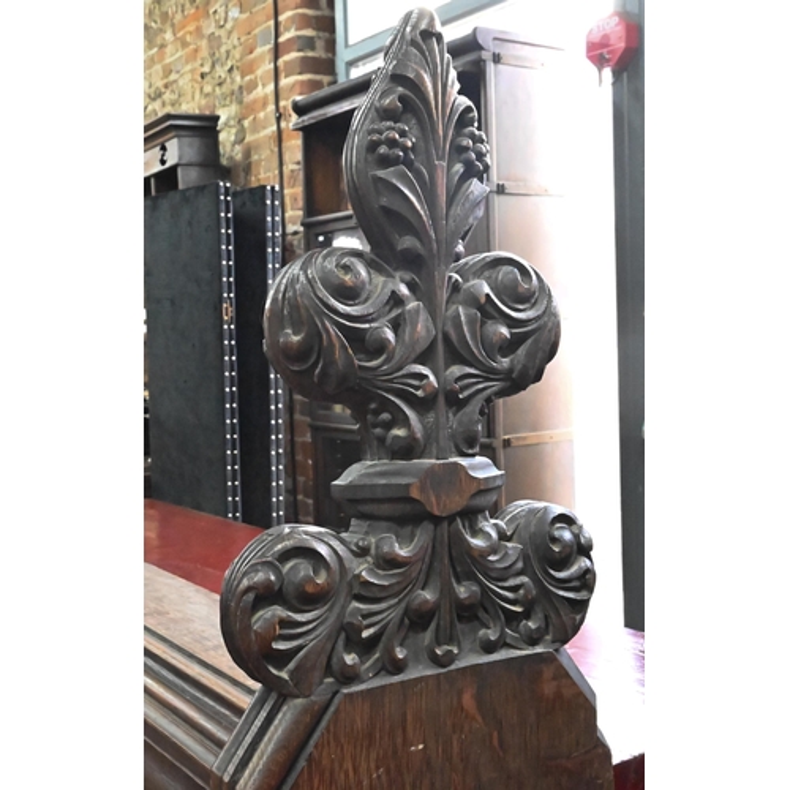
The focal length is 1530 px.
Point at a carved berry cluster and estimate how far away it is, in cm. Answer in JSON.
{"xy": [391, 142], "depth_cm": 121.0}
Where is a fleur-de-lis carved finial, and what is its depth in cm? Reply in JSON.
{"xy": [411, 413], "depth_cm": 121.0}
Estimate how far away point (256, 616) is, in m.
1.170
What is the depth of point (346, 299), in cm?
119.6
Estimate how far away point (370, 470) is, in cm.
120.7
